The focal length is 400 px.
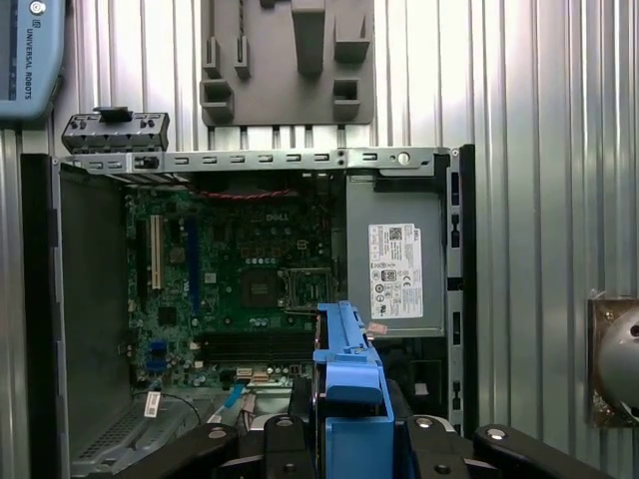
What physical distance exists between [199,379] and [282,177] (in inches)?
11.05

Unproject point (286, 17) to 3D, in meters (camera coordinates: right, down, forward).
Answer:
(-0.041, -0.274, 0.472)

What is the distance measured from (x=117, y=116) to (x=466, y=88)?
39.2 centimetres

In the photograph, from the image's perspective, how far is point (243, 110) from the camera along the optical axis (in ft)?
1.554

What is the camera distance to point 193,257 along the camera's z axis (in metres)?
0.462

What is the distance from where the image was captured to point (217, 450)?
9.6 cm

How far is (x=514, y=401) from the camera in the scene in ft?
1.599

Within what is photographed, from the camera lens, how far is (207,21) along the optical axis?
18.35 inches

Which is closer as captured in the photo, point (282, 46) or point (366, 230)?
point (366, 230)

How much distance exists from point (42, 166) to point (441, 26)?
45.6cm

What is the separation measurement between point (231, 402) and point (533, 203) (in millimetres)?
427

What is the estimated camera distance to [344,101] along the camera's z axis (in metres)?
0.434

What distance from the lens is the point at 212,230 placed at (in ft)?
1.521

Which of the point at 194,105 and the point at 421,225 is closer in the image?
the point at 421,225

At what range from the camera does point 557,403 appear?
1.597 feet

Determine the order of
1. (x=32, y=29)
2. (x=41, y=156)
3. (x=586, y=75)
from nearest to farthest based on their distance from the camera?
(x=41, y=156) → (x=32, y=29) → (x=586, y=75)

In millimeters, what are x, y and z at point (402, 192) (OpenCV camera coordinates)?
(68, -43, 323)

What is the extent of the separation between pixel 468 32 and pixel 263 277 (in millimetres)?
391

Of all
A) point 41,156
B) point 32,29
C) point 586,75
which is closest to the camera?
point 41,156

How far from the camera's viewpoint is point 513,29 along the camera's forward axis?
481mm

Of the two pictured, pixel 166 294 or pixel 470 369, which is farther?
pixel 166 294

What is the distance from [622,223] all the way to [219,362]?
20.53 inches

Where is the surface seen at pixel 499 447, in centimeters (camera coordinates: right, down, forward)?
(4.5, 5.1, 9.8)
